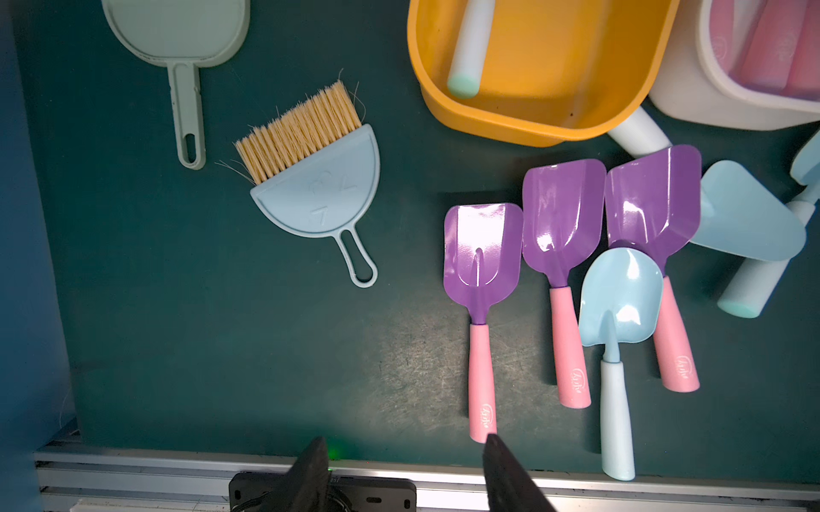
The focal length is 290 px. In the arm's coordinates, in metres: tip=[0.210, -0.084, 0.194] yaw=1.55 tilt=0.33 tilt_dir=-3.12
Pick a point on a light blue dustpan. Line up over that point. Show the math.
Light blue dustpan: pixel (181, 30)
Spot straight below the gripper: (409, 298)
Offset right in the picture ≈ -0.188 m
Offset up in the picture ≈ 0.215 m
Picture right, in the arm's axes = (cos(yaw), sin(yaw)) = (cos(1.55), sin(1.55)) = (0.021, 1.000)
Picture up, in the arm's axes = (-sin(yaw), cos(yaw)) = (-1.000, 0.021)
Move = offset right * picture right + offset up * picture up = -0.188 * (0.021, 1.000) + 0.215 * (-1.000, 0.021) = (-0.219, -0.183) m
New position = tip + move = (0.210, -0.084) + (-0.219, -0.183) = (-0.009, -0.267) m
Length of the move = sqrt((-0.219)^2 + (-0.183)^2) = 0.285 m
Already lined up (within 0.02 m)? 0.285 >= 0.02, so no
